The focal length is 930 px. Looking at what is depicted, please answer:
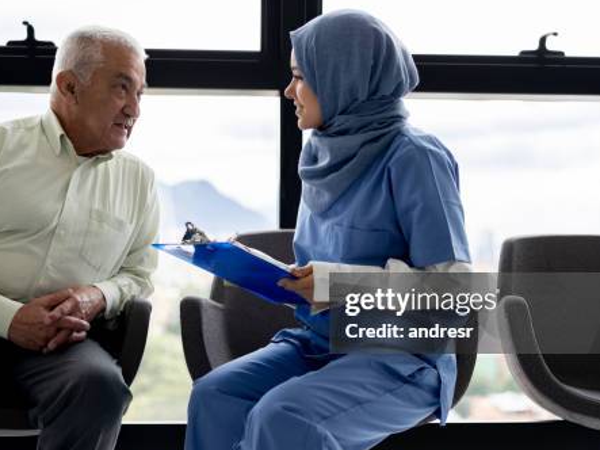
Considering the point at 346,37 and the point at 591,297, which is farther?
the point at 591,297

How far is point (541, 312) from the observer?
295cm

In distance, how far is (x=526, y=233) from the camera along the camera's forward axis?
3.13 meters

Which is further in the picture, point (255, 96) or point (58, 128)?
point (255, 96)

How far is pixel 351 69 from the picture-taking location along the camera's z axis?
7.33ft

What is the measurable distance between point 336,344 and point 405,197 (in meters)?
0.39

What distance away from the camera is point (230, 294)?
2807 mm

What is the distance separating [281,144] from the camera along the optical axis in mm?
3242

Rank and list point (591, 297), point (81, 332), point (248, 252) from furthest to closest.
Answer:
point (591, 297) → point (81, 332) → point (248, 252)

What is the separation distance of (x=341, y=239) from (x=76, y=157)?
2.82ft

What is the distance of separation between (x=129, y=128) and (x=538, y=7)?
1628mm

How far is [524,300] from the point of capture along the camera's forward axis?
2.72 meters

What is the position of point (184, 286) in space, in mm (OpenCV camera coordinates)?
(-406, 217, 3278)

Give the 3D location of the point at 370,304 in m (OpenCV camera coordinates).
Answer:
(0.16, 0.18, 2.16)

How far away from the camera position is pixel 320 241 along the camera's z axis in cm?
232

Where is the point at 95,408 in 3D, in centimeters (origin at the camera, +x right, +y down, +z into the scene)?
(-49, 44, 222)

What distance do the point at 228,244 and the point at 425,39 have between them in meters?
1.63

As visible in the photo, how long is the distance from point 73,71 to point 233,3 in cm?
90

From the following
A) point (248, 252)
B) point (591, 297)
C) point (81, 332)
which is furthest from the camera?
point (591, 297)

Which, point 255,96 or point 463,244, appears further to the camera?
point 255,96

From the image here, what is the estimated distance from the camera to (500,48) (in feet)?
11.1

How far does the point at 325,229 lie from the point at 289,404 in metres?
0.51

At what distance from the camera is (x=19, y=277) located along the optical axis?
2.49 meters
